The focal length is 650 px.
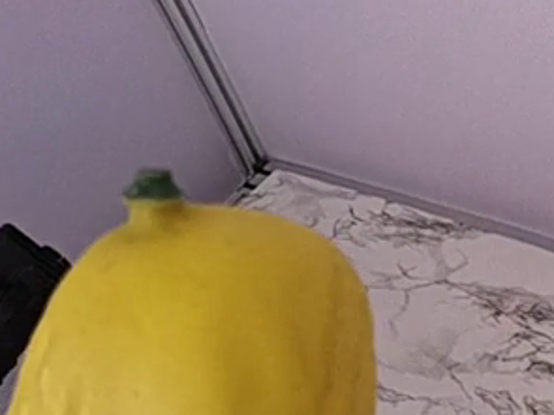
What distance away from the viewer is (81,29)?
70.6cm

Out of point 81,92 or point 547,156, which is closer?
point 547,156

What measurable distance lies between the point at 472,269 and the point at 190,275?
1.842 ft

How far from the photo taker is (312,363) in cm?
6.3

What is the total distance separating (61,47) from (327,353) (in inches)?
27.63

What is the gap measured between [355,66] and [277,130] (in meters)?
0.209

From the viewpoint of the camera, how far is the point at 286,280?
65mm

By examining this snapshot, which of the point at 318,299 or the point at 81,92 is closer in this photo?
the point at 318,299

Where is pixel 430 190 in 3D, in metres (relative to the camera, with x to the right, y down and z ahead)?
(0.167, -0.020, 0.692)

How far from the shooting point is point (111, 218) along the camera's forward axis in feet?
2.554

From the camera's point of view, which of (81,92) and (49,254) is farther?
(81,92)

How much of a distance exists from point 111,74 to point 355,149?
29.9cm

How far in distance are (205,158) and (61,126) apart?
21.6cm

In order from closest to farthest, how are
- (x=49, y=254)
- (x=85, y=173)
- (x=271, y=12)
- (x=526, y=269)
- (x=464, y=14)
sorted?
(x=49, y=254) → (x=464, y=14) → (x=526, y=269) → (x=271, y=12) → (x=85, y=173)

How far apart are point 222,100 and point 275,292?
0.795m

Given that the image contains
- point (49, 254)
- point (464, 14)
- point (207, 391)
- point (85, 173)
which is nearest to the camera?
point (207, 391)

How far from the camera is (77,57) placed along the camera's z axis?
710 mm

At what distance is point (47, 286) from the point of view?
143 millimetres

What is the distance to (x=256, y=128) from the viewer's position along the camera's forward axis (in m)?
0.866

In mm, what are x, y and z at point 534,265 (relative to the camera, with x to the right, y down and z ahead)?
(236, 48, 562)

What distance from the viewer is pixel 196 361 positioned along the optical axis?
2.25 inches

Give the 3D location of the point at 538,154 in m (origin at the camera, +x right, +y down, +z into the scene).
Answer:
(0.233, -0.049, 0.548)

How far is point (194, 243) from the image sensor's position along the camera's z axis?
0.210 ft
